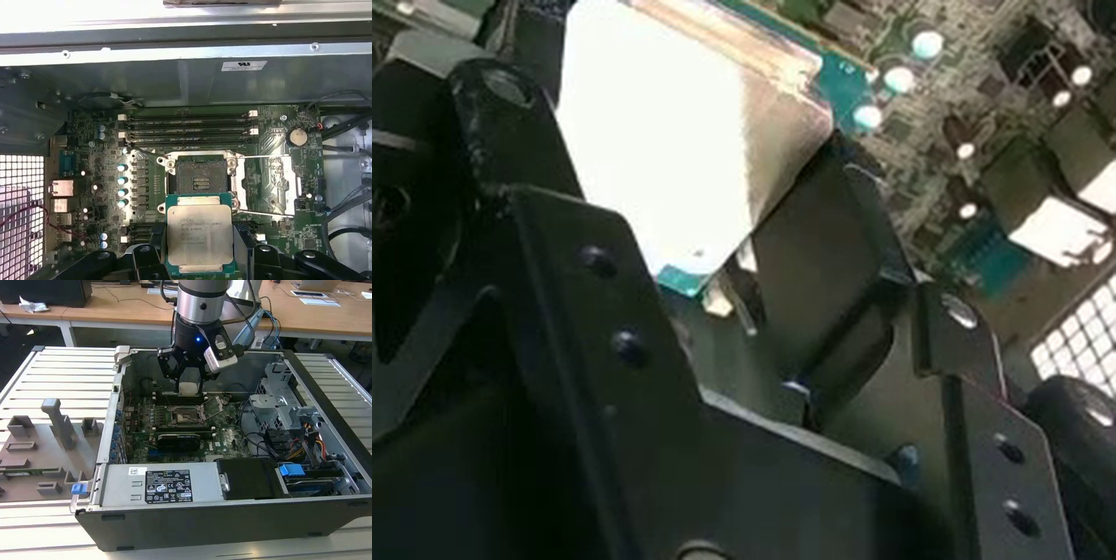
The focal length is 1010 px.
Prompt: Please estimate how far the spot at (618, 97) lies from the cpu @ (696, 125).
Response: roughly 1.2 cm

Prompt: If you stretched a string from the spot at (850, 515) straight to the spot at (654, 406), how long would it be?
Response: roughly 2.3 cm

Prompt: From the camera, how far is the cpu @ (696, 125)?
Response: roughly 14.4 cm

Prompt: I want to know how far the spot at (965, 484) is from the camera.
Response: roughly 9.2 cm

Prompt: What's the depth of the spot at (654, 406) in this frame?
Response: roughly 7.5 cm

